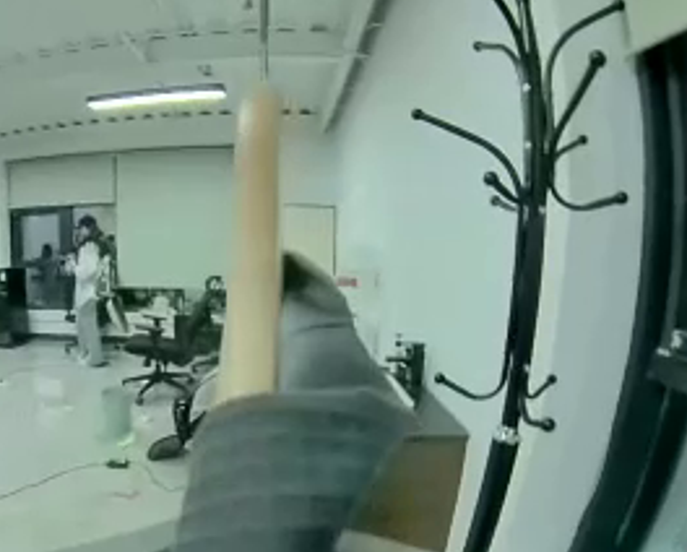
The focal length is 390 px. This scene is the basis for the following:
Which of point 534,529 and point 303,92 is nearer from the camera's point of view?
point 534,529

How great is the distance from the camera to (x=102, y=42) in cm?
247.6

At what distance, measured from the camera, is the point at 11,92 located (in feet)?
8.71

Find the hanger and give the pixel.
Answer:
(256, 253)

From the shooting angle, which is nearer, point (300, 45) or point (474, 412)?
point (474, 412)

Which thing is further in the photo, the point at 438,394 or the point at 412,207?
the point at 412,207

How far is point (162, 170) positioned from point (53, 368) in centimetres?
259.7

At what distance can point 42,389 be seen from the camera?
8.748 feet

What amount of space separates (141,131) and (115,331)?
2406 millimetres

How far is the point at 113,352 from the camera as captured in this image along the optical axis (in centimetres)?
363.2

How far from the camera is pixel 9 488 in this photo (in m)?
1.37

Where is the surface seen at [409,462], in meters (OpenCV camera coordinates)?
(0.214, 0.547, 1.117)

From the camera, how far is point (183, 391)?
305.9cm

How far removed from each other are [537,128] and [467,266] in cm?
82.0

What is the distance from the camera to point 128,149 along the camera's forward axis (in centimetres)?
415.4

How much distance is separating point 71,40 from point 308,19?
1.78 meters

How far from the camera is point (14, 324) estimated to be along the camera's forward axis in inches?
150.71

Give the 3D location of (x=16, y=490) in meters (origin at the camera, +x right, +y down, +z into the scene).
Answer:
(-1.621, 1.093, 1.376)
